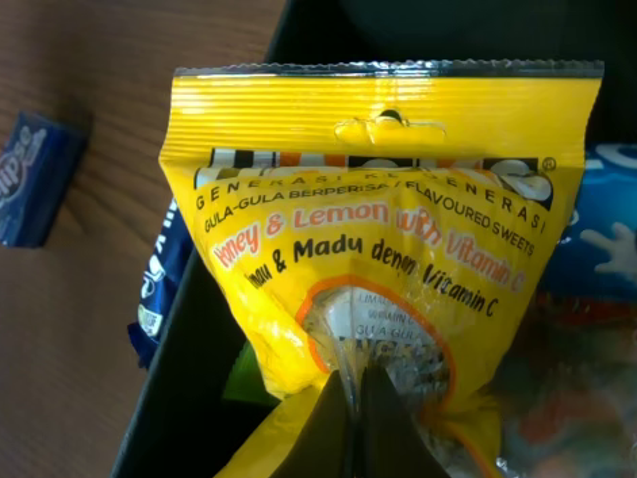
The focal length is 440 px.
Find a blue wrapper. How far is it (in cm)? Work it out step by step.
Position in the image: (29, 180)
Edges: (3, 244), (53, 123)
Size in pixels = √((53 - 3)² + (244 - 123)²) = 131 px
True size ≈ 7.6 cm
Distance from the camera = focal length · true size / size in pixels = 440 · 7.6 / 131 = 25.5 cm
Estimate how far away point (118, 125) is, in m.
0.263
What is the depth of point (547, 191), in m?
0.103
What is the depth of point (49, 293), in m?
0.264
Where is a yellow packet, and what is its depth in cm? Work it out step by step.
Position in the image: (375, 178)
Edges: (380, 64), (380, 363)
Size in pixels = 363 - 64 = 299 px
True size ≈ 6.9 cm
Distance from the camera = focal length · true size / size in pixels = 440 · 6.9 / 299 = 10.2 cm
